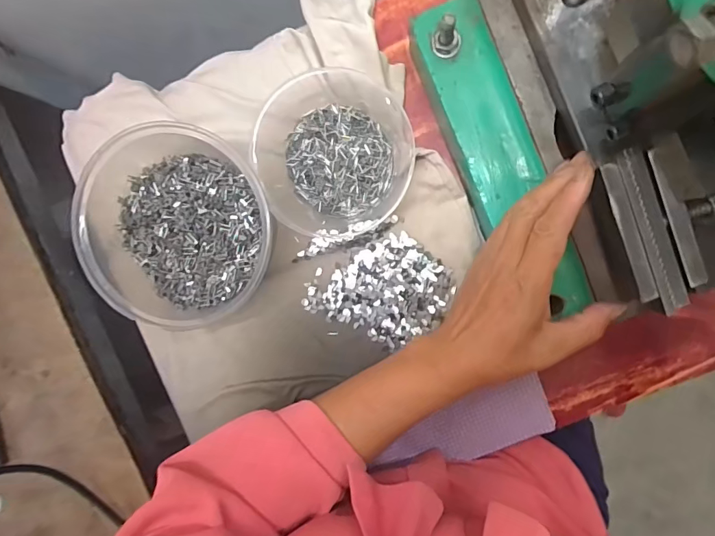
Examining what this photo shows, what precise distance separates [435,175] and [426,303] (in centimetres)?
10.6

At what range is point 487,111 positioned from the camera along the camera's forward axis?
0.31 meters

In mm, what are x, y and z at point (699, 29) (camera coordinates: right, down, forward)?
(96, -67, 115)

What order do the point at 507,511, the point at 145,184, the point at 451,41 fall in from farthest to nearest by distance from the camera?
the point at 145,184 → the point at 451,41 → the point at 507,511

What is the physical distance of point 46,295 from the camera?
0.37m

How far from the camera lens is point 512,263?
9.95 inches

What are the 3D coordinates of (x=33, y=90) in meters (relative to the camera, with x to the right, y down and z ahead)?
(-0.308, -0.170, 0.445)

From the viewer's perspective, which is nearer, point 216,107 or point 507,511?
point 507,511

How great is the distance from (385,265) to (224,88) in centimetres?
20.5

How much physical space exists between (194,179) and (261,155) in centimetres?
5.9

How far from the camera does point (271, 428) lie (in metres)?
0.30

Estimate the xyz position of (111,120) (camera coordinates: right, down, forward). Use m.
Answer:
(-0.212, -0.129, 0.399)

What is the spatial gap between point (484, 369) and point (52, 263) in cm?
36.1

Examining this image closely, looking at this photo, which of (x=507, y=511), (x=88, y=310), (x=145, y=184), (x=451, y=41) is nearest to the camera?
(x=507, y=511)

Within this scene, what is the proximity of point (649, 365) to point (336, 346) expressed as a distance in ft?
0.89

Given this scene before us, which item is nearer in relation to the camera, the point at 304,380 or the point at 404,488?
the point at 404,488

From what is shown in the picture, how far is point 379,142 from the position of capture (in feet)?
1.17

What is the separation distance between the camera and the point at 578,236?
0.29m

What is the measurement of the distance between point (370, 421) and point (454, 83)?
0.24m

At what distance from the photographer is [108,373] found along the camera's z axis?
39.4 cm

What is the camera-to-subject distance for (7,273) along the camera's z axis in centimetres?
36.7

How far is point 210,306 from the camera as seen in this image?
33.7 centimetres
